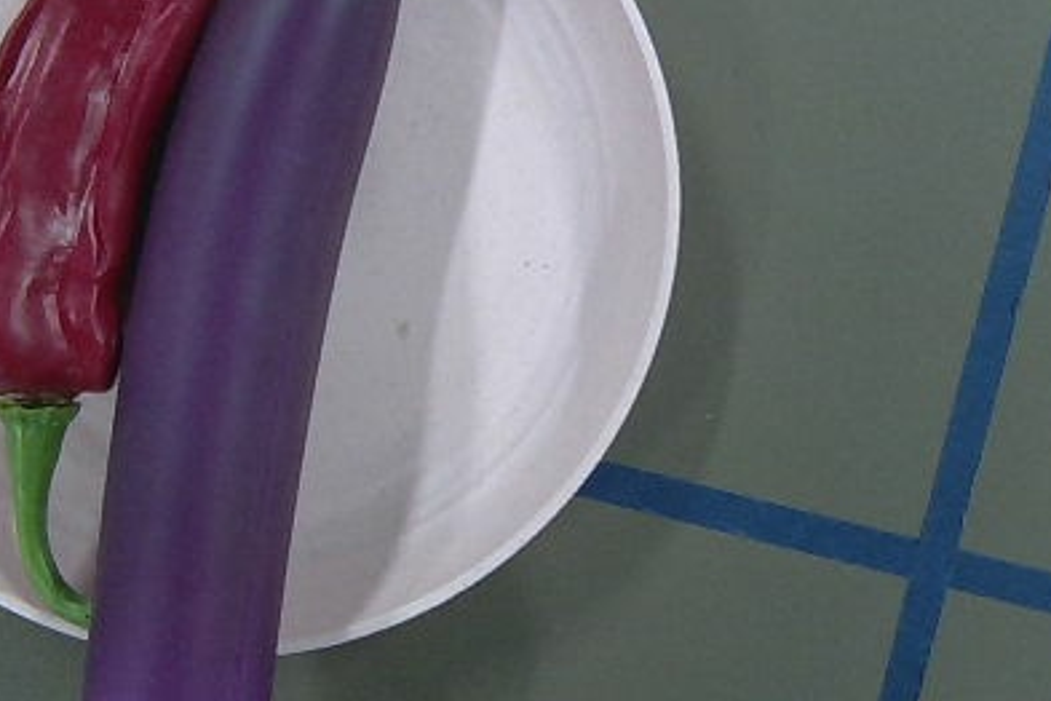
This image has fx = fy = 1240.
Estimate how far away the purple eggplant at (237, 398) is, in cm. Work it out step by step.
Real size ≈ 3.8 cm
Edges: (122, 379), (309, 411)
Apparent size = sqrt((309 - 122)^2 + (411 - 379)^2) = 190 px
Depth = focal length * real size / apparent size = 1240 * 3.8 / 190 = 24.8 cm
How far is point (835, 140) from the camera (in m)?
0.30
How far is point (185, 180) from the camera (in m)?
0.25
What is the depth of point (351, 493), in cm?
29.1
